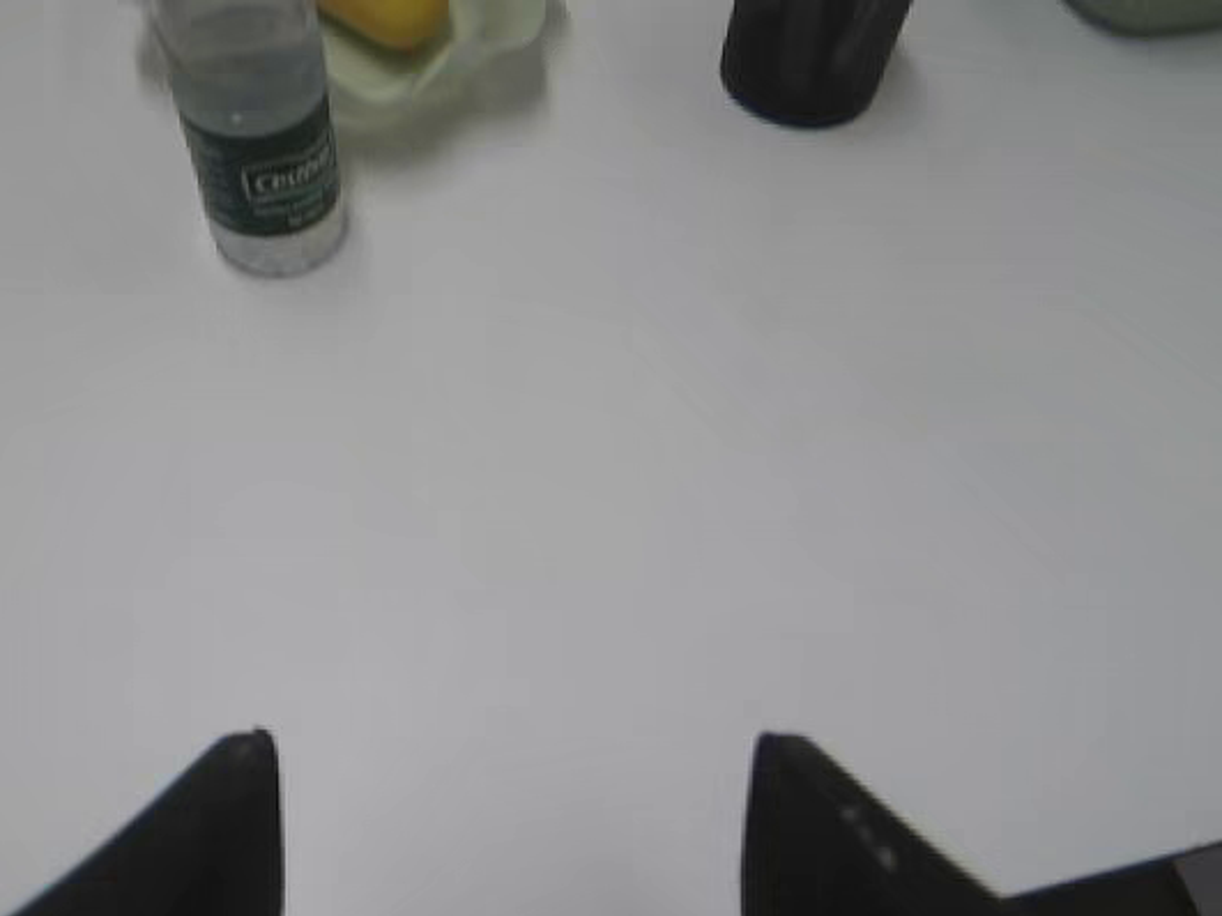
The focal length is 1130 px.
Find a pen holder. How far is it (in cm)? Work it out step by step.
Pixel: (808, 56)
Endpoints: (721, 64), (887, 64)
Size in pixels = 887 - 721 = 166 px
True size ~ 7.6 cm
Distance from the camera = focal length * true size / size in pixels = 1130 * 7.6 / 166 = 51.7 cm
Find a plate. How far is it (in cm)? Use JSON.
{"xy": [482, 51], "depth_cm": 50.9}
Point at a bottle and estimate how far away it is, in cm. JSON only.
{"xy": [261, 139], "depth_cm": 42.7}
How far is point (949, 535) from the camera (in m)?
0.44
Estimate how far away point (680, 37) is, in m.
0.57
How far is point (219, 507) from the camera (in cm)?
43.2
